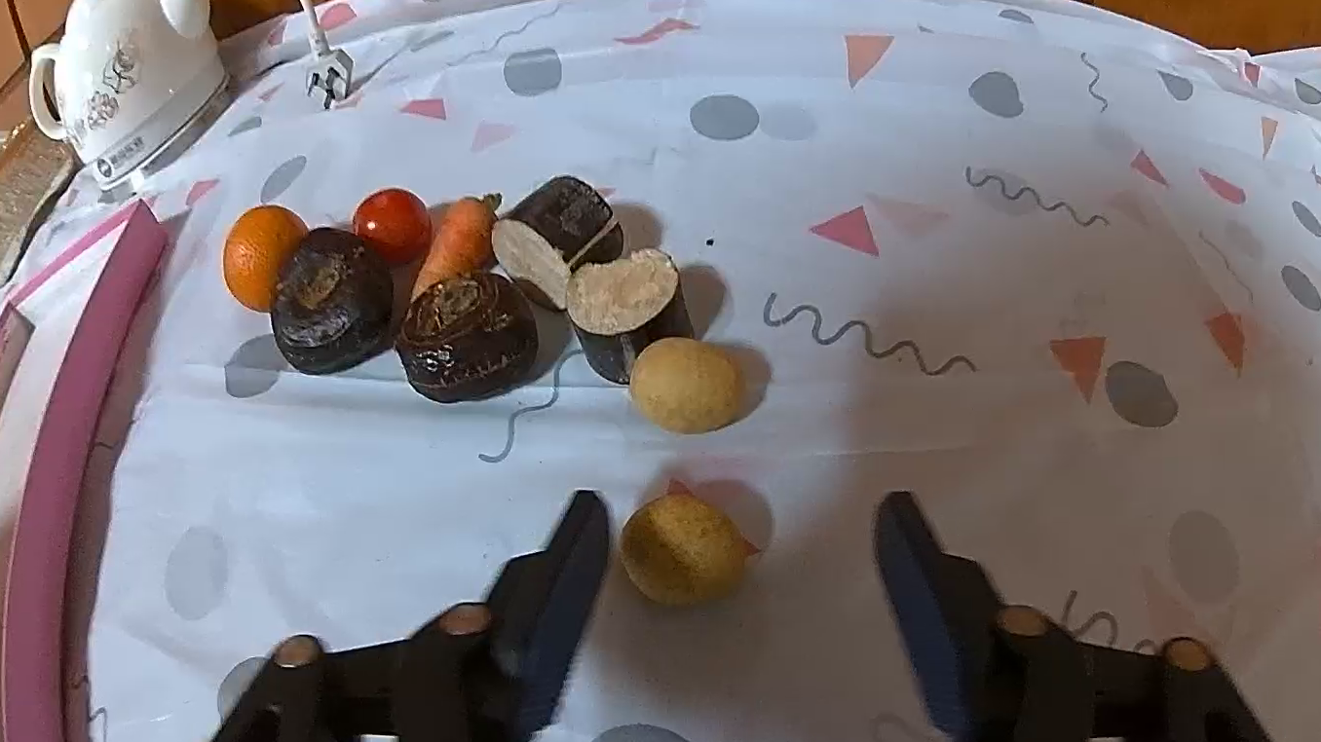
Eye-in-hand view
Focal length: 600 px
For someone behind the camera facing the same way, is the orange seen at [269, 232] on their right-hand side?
no

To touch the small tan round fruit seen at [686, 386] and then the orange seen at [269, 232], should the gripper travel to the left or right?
left

